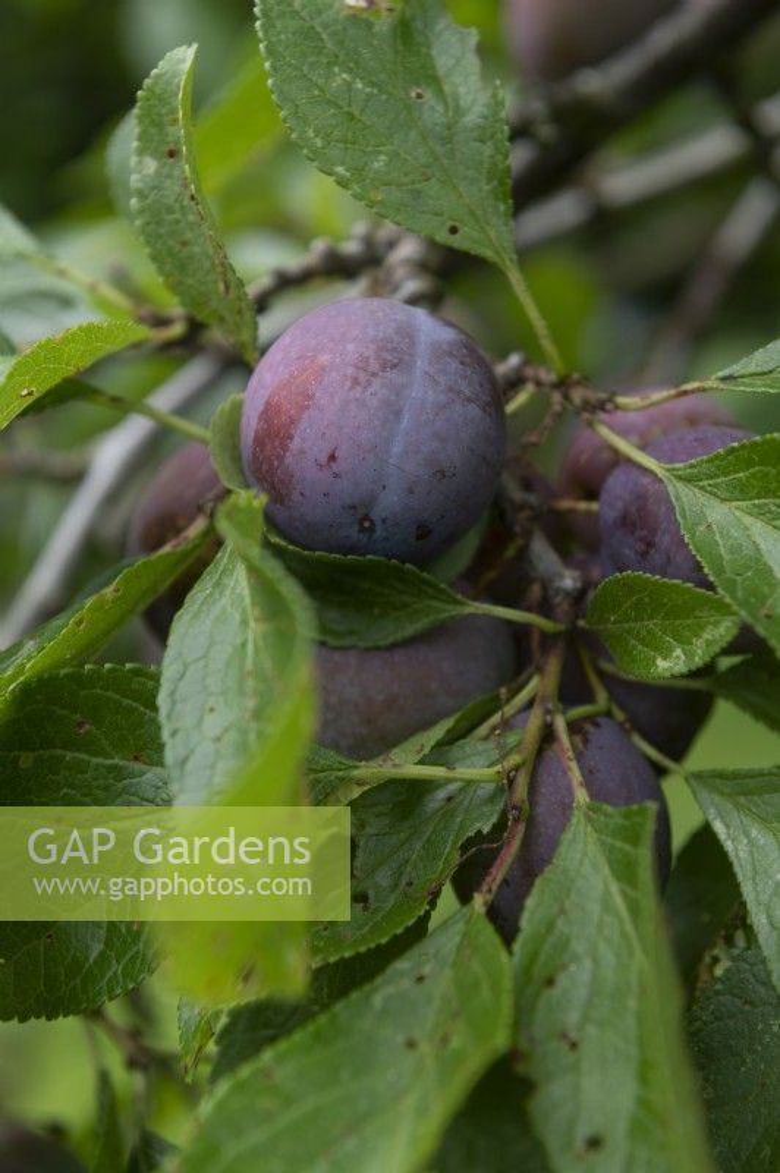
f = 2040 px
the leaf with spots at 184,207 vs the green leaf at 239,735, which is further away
The leaf with spots.
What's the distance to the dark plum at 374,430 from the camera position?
30.3 centimeters.
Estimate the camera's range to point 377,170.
32.6 centimeters.
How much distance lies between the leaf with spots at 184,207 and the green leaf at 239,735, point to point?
10.0 centimeters.
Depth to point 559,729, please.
31.1 centimeters.
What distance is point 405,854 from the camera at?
30.4 centimeters.
